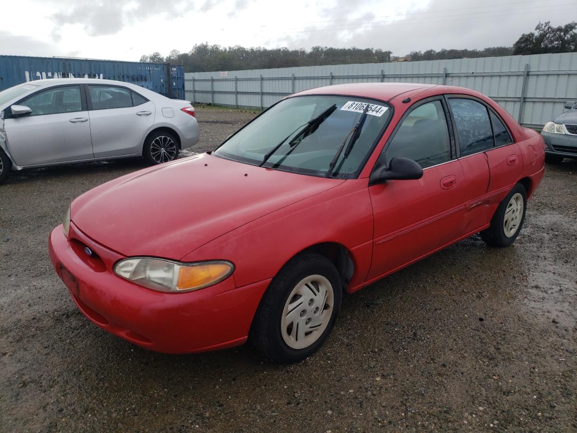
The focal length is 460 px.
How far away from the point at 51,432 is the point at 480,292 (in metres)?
3.07

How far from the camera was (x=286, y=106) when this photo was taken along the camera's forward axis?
3.86 meters

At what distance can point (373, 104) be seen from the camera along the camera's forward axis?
10.8 feet

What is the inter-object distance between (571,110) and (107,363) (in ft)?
31.9

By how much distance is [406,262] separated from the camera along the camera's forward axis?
334cm

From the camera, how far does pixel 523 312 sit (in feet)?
11.1

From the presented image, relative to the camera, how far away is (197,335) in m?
2.26

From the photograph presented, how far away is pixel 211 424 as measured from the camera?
7.45 ft

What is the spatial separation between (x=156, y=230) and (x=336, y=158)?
124cm

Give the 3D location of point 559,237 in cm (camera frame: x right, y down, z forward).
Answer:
(288, 22, 494)

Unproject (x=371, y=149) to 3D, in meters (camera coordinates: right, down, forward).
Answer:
(0.54, -0.44, 3.01)

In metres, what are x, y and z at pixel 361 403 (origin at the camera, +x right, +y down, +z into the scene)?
(0.38, 0.97, 2.41)

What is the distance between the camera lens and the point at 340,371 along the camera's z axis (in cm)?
268

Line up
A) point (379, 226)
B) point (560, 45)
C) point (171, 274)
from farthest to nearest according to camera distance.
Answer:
point (560, 45)
point (379, 226)
point (171, 274)

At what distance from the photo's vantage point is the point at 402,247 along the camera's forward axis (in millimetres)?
3162

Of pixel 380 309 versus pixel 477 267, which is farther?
pixel 477 267

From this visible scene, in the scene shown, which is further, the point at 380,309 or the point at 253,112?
the point at 253,112

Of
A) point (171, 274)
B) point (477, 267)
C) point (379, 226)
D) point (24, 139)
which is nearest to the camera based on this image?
point (171, 274)

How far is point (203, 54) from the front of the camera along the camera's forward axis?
67000 millimetres

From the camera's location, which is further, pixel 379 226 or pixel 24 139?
pixel 24 139

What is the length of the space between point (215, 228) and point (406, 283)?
2.07m

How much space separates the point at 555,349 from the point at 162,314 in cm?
241

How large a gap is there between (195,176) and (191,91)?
31.9 meters
